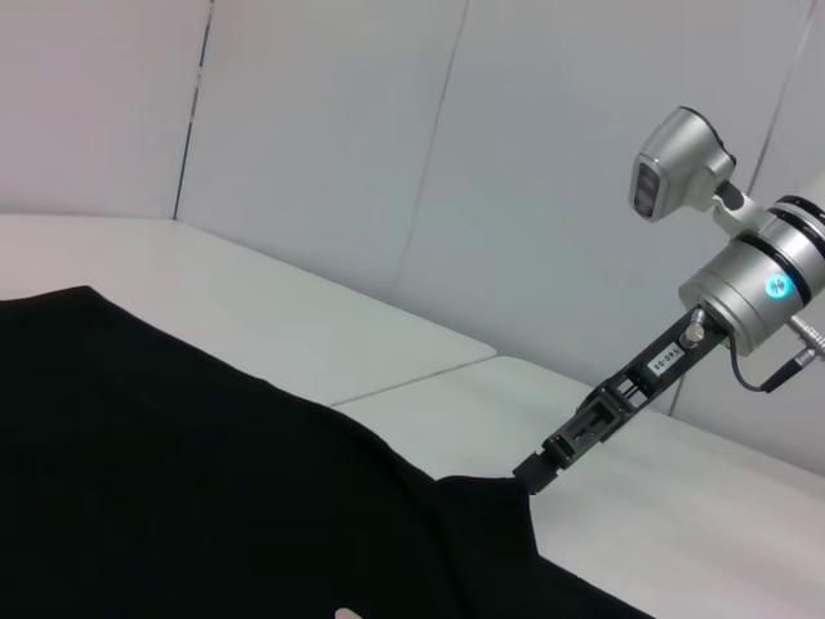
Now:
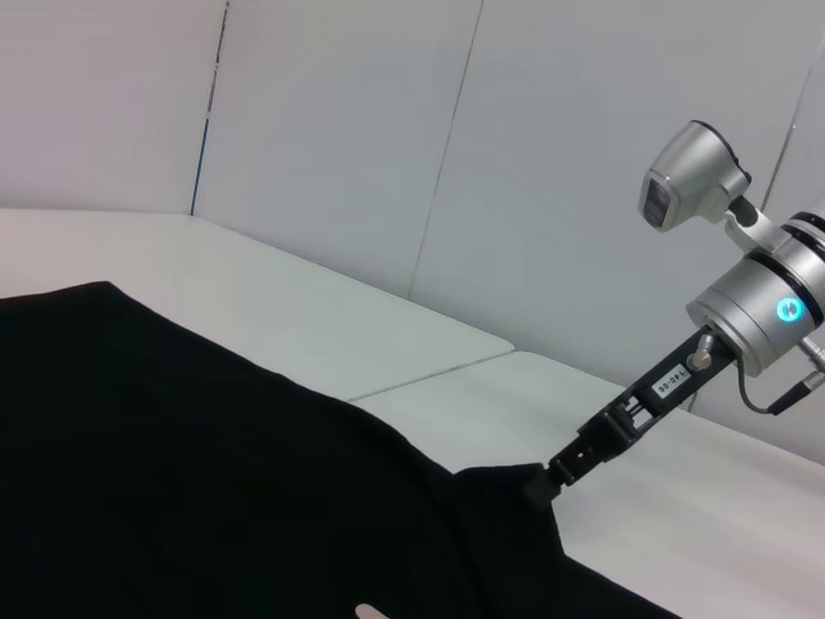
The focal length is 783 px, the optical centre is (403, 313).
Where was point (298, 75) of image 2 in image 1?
[282, 80]
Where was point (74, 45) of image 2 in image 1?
[56, 50]
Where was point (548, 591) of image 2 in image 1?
[527, 594]
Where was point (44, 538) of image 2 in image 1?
[25, 545]
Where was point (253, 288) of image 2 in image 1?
[236, 293]
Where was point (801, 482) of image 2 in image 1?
[777, 485]
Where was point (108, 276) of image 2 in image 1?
[88, 283]
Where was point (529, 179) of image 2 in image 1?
[511, 185]
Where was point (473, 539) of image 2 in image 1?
[454, 544]
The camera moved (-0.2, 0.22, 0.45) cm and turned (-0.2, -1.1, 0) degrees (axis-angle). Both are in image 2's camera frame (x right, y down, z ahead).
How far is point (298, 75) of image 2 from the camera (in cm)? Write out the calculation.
In image 1: (282, 80)
Lens distortion: small
Without the rotation = (282, 80) rotated by (0.2, 1.1, 0) degrees = (297, 78)
Disparity in y = 78 − 75 = 3 px, too small to triangulate
Estimated depth ≈ 100.6 cm
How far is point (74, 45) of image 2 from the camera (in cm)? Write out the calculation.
In image 1: (56, 50)
Lens distortion: small
Without the rotation = (56, 50) rotated by (0.2, 1.1, 0) degrees = (73, 49)
Disparity in y = 49 − 45 = 4 px, too small to triangulate
Estimated depth ≈ 90.5 cm
